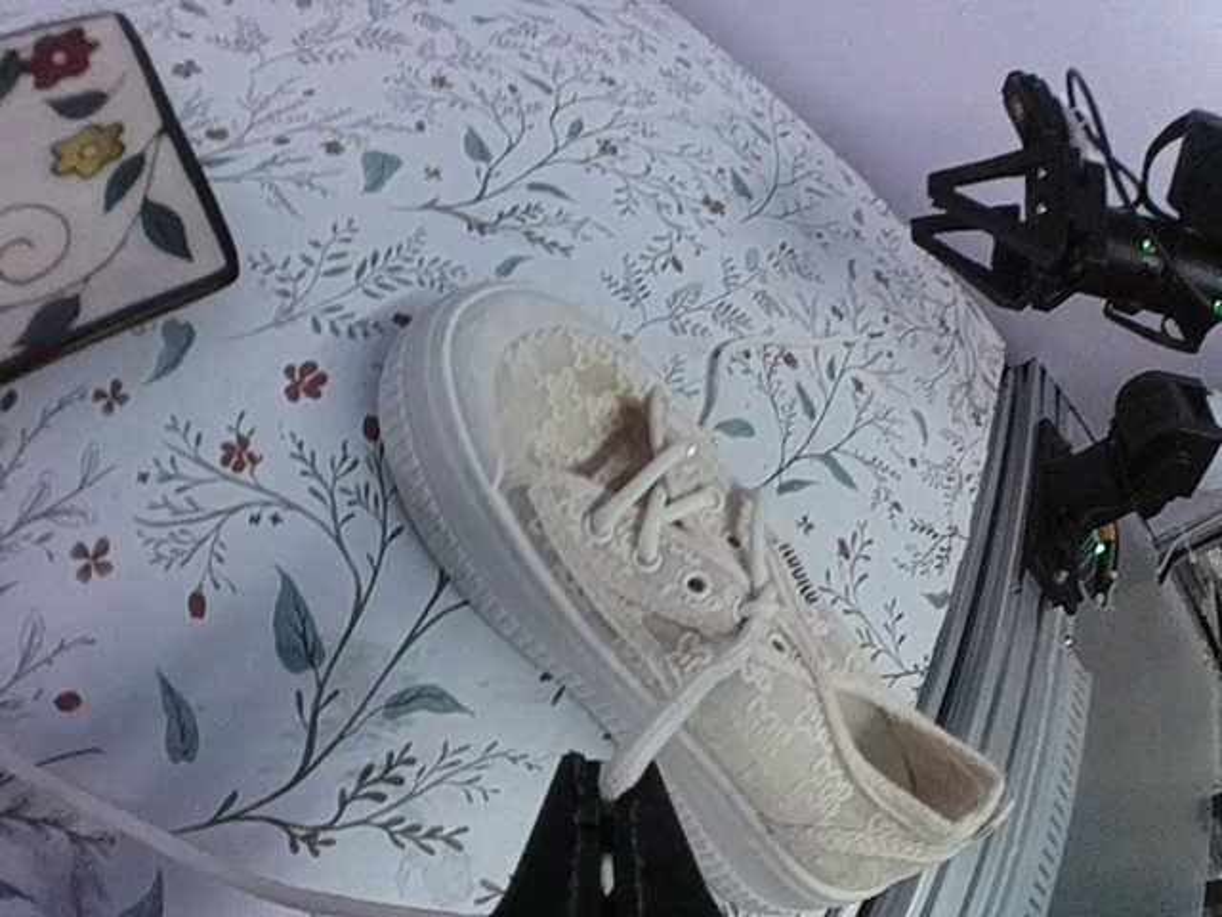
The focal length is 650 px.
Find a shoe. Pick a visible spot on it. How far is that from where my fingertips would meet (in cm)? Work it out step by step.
Where the fingertips would meet: at (607, 778), depth ~ 9.4 cm
Shoe: at (575, 505), depth ~ 17.5 cm
Ahead = object depth - fingertip depth = 17.5 - 9.4 = 8.1 cm
Right of the fingertips ~ -0.8 cm
Down from the fingertips ~ -3.7 cm
Total distance = sqrt(ahead**2 + right**2 + down**2) = sqrt(8.1**2 + (-0.8)**2 + (-3.7)**2) = 8.9 cm
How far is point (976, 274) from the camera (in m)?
0.354
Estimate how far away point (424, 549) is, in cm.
20.1
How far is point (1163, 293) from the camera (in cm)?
26.6
